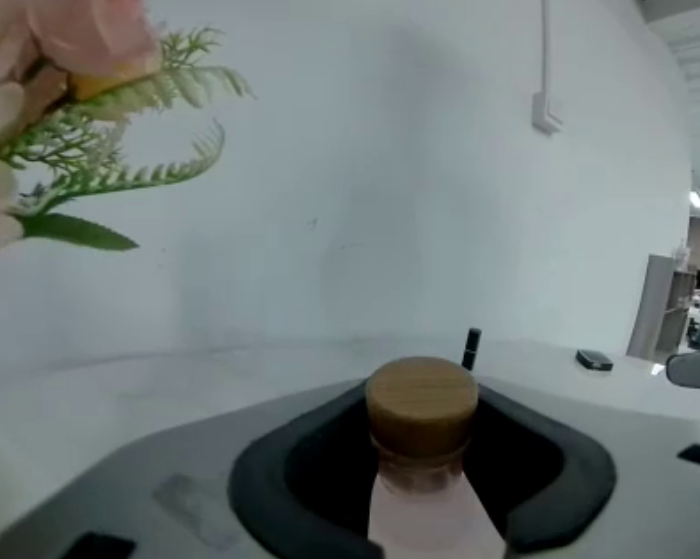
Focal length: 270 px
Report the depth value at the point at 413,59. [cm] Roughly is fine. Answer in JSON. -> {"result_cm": 40}
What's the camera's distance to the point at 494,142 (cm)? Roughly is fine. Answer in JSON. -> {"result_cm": 48}
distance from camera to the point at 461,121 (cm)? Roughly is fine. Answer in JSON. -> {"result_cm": 45}
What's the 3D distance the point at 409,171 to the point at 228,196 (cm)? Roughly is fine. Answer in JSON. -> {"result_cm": 31}
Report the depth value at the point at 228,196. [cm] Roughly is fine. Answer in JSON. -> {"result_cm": 41}
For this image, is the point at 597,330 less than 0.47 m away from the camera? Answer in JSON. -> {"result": false}
